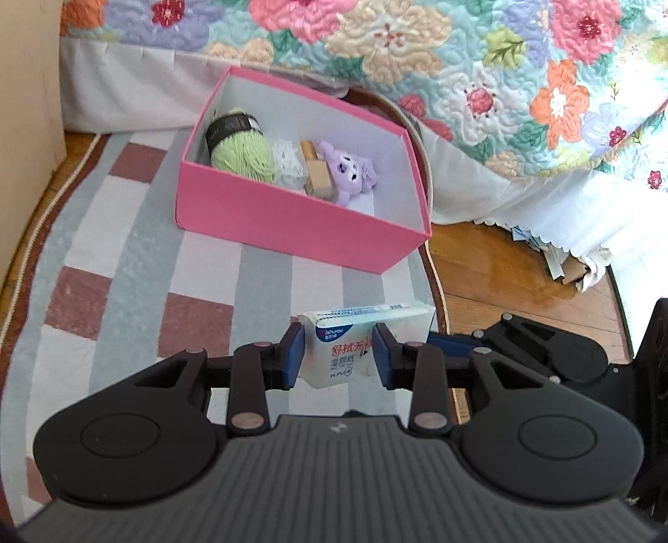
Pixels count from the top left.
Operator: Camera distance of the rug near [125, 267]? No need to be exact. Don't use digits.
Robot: twenty-seven centimetres
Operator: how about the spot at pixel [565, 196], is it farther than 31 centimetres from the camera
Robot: yes
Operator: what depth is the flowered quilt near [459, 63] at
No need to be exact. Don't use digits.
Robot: thirty-four centimetres
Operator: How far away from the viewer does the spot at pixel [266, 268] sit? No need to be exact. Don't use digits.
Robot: thirty-five centimetres
